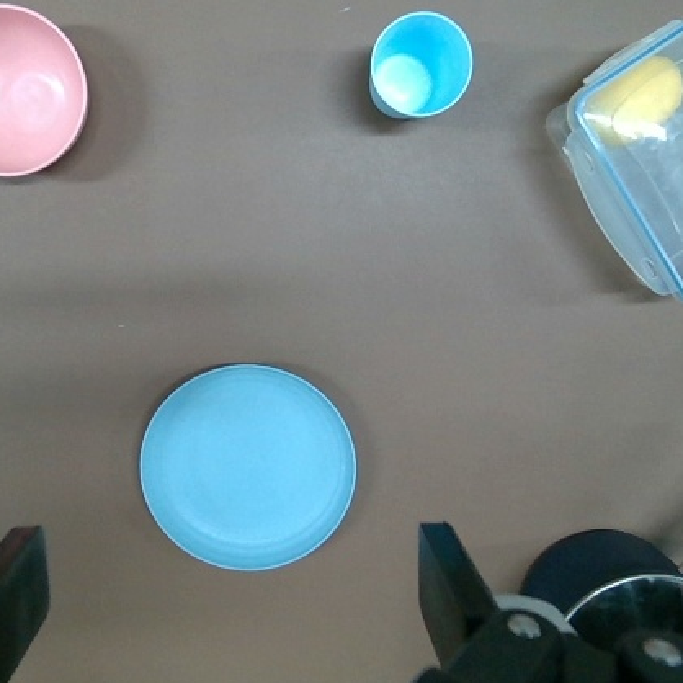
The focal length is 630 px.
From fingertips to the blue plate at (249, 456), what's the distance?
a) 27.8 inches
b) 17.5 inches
b
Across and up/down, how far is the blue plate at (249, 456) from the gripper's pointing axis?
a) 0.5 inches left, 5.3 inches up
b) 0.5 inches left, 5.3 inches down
b
